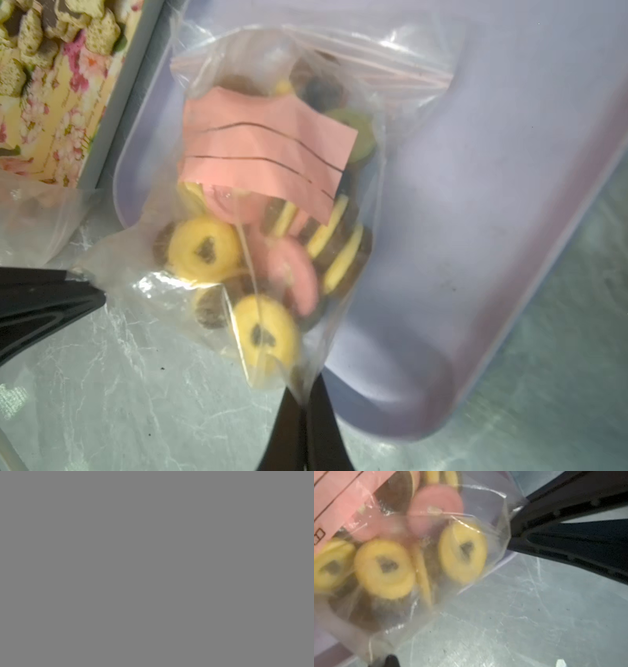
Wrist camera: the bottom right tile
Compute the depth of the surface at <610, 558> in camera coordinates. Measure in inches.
The camera is 5.6 inches from the surface at <610, 558>.
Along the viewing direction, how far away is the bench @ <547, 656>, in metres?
It's 0.211 metres away.
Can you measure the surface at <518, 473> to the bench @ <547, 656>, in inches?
About 4.8 inches, straight-line.
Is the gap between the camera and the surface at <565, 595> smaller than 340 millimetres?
Yes
